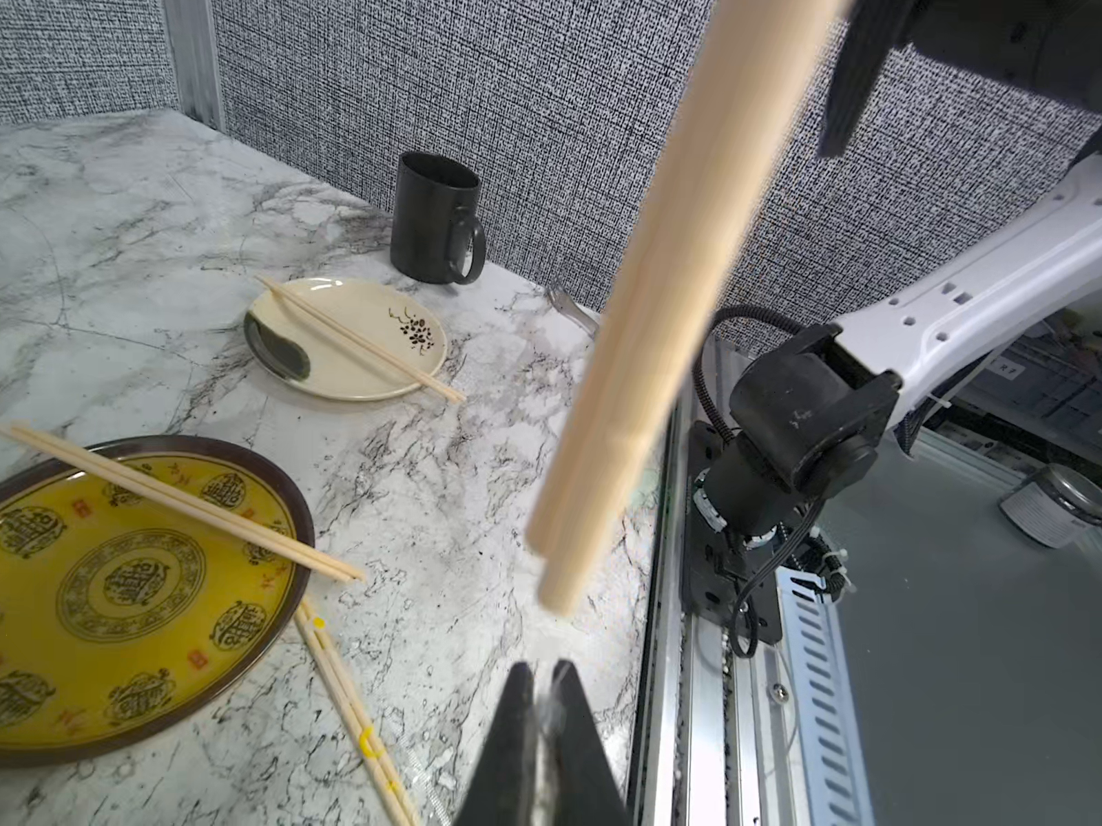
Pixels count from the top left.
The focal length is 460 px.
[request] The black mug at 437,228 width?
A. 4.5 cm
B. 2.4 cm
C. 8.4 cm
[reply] C
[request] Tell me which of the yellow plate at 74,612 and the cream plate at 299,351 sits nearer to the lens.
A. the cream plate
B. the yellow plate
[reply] B
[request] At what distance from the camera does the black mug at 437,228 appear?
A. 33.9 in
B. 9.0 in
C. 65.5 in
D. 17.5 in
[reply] D
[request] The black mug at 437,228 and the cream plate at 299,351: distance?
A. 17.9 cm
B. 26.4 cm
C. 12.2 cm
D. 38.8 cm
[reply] A
